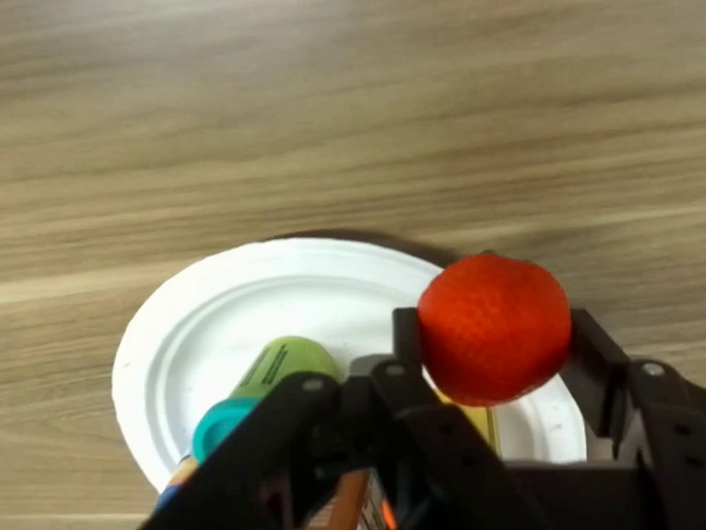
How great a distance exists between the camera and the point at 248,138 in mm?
211

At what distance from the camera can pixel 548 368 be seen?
144mm

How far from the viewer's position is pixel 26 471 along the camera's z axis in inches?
13.68

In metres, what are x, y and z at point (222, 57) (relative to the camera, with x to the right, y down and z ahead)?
(-0.047, -0.075, 0.199)

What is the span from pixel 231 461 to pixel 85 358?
0.23 metres

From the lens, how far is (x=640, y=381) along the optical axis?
0.378ft

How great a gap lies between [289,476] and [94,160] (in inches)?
7.18

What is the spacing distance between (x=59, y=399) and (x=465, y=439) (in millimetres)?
284

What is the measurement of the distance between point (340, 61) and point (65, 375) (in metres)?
0.22

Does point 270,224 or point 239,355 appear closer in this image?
point 270,224

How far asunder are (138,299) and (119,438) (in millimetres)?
100

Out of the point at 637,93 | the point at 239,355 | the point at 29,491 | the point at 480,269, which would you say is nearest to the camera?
the point at 480,269

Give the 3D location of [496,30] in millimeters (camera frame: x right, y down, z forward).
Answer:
(47, -77, 174)

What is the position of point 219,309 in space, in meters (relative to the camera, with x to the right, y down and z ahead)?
(-0.058, 0.020, 0.243)

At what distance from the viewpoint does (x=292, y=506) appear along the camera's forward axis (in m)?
0.10

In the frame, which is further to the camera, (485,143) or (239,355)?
(239,355)

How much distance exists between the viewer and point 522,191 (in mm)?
195

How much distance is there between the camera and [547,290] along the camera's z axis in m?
0.15

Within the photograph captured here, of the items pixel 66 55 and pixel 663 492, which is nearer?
pixel 663 492

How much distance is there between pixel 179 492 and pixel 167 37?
0.17 m

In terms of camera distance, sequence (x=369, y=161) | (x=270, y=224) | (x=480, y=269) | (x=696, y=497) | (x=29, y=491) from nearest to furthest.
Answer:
(x=696, y=497) < (x=480, y=269) < (x=369, y=161) < (x=270, y=224) < (x=29, y=491)

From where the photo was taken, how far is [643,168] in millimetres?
182

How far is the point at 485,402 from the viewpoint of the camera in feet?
0.48
